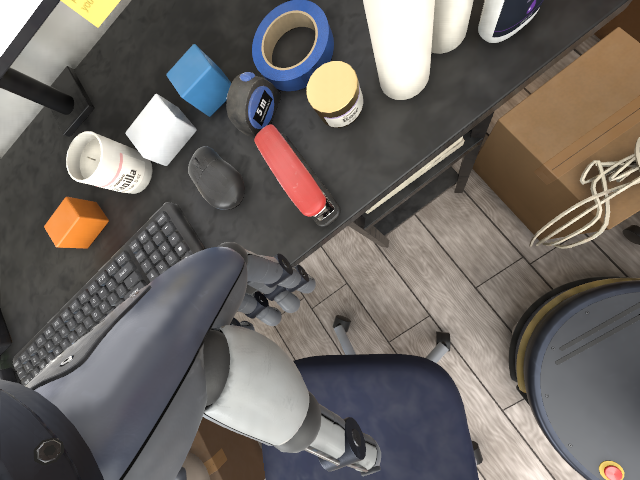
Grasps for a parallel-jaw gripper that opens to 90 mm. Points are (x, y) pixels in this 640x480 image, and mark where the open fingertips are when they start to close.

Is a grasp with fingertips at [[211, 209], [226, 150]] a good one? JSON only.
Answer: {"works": true}

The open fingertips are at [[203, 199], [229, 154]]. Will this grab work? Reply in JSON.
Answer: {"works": true}

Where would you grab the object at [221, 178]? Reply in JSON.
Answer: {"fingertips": [[200, 199], [239, 156]]}

